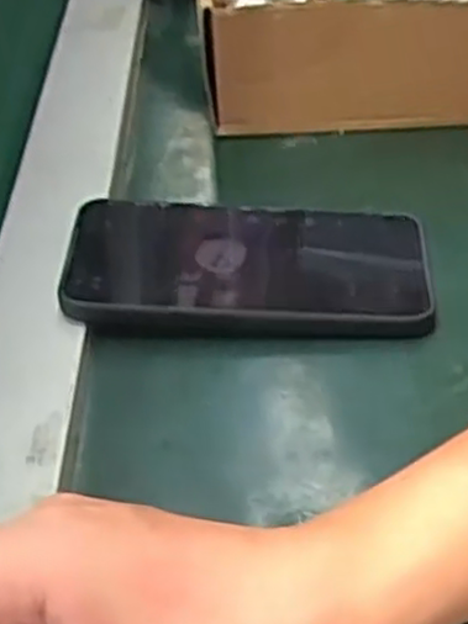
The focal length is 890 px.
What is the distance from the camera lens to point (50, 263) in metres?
0.432

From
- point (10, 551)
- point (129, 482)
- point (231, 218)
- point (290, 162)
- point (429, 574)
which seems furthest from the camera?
point (290, 162)

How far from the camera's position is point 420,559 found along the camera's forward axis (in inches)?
9.34

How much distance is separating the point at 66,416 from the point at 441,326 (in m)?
0.167

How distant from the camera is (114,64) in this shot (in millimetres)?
546

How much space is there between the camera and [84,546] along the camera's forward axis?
21.2cm

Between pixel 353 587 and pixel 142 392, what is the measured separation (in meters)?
0.166

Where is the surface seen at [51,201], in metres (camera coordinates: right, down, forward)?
(-0.089, -0.053, 0.452)

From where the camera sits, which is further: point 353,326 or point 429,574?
point 353,326

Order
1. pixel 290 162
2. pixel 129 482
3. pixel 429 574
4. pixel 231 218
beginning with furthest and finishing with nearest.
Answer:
pixel 290 162 > pixel 231 218 > pixel 129 482 > pixel 429 574

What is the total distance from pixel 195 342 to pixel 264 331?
0.031 metres

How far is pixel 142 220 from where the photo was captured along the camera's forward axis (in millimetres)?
425

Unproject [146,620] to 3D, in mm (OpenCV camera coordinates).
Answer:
(-22, 76, 212)

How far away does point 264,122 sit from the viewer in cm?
50.2

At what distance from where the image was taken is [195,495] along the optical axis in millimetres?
330

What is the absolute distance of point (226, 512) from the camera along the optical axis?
0.324m

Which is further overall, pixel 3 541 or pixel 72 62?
pixel 72 62

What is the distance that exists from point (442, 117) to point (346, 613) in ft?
1.132

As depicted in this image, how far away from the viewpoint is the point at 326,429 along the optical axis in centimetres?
35.2

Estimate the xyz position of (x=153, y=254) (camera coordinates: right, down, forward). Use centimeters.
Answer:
(-3.6, -2.5, 40.9)

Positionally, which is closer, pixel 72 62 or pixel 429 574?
pixel 429 574

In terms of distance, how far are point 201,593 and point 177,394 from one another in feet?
0.529

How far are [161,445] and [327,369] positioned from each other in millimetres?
81
